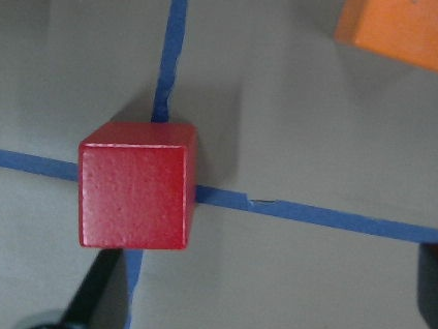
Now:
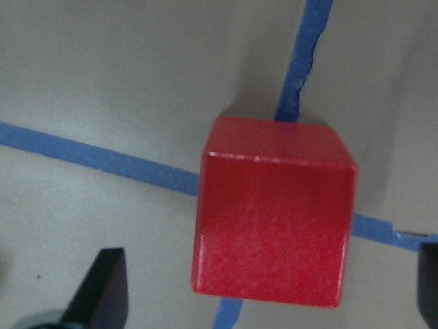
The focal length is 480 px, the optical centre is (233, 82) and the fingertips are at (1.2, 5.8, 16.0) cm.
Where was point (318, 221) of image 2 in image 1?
[164, 186]
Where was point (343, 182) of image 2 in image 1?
[178, 157]
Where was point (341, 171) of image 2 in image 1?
[176, 149]
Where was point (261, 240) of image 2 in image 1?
[125, 203]
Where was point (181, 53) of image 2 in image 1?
[76, 77]
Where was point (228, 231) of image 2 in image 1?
[101, 199]
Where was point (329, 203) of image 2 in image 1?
[170, 173]
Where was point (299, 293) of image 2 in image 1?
[156, 239]
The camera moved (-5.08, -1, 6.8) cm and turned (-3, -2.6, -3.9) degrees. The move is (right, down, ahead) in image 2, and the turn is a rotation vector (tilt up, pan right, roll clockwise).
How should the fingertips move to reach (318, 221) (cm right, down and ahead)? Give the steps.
In image 1: (164, 186)
Lens distortion: small
Corrected for the turn = (164, 186) rotated by (3, 2.6, 3.9) degrees = (181, 155)
Disparity in x = 181 − 318 = -137 px
Pixels from centre = 181 − 233 = -52 px
Depth = (focal length × move right − pixels from centre × move ahead) / disparity = (480 × (-5.08) − (-52) × 6.8) / (-137) = (-2438.4 − (-353.6)) / (-137) = -2084.8 / (-137) = 15.2 cm
Right of the camera = (x − centre x) × depth / focal length = (318 − 233) × 15.2 / 480 = 2.7 cm
Down from the camera = (y − centre y) × depth / focal length = (221 − 82) × 15.2 / 480 = 4.4 cm
Offset = (right, down, depth) − fingertips = (2.7, 4.4, 15.2) − (1.2, 5.8, 16.0) = (1.5, -1.4, -0.8) cm
Between the fingers? maybe
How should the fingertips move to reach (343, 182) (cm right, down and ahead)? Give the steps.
In image 1: (178, 157)
Lens distortion: small
Corrected for the turn = (178, 157) rotated by (3, 2.6, 3.9) degrees = (196, 128)
Disparity in x = 196 − 343 = -147 px
Pixels from centre = 196 − 233 = -37 px
Depth = (focal length × move right − pixels from centre × move ahead) / disparity = (480 × (-5.08) − (-37) × 6.8) / (-147) = (-2438.4 − (-251.6)) / (-147) = -2186.8 / (-147) = 14.9 cm
Right of the camera = (x − centre x) × depth / focal length = (343 − 233) × 14.9 / 480 = 3.4 cm
Down from the camera = (y − centre y) × depth / focal length = (182 − 82) × 14.9 / 480 = 3.1 cm
Offset = (right, down, depth) − fingertips = (3.4, 3.1, 14.9) − (1.2, 5.8, 16.0) = (2.2, -2.7, -1.1) cm
Between the fingers? no
